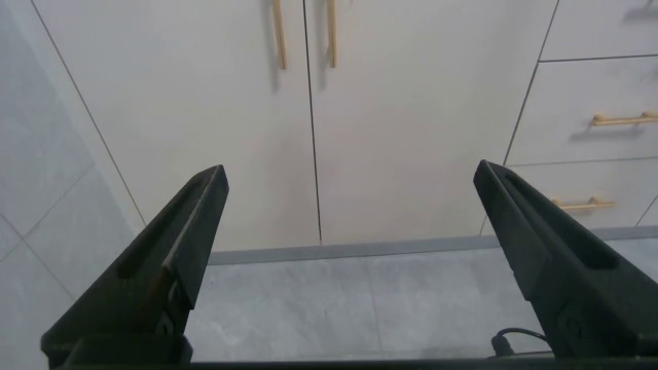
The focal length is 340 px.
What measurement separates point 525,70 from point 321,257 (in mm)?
684

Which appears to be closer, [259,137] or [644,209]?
[259,137]

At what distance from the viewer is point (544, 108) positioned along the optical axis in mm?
676

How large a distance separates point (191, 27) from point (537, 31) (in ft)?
1.929

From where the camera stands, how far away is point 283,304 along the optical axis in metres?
0.883

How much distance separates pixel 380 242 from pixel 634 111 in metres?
0.638

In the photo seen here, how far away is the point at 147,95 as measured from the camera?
589mm

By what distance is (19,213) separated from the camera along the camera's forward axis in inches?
18.97

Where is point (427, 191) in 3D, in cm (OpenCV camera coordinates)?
(23.7, 0.5, 79.7)

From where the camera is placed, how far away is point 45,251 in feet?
1.720

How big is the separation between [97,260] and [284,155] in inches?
16.63

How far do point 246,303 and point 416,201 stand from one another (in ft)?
1.708

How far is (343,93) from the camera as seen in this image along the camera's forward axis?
621 millimetres

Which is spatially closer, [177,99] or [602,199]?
[177,99]

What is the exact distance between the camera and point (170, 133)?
640 millimetres

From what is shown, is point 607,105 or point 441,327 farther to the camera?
point 441,327

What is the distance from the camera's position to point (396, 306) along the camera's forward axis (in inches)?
34.20

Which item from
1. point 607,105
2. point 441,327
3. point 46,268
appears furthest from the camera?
point 441,327

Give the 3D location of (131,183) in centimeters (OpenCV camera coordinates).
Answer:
(-42.0, -1.3, 70.3)

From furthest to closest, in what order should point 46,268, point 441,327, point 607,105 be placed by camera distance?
point 441,327 > point 607,105 > point 46,268

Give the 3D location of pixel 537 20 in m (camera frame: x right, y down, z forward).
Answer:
(0.359, -0.292, 0.563)

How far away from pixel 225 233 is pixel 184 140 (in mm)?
274

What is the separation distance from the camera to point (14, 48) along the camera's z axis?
19.46 inches
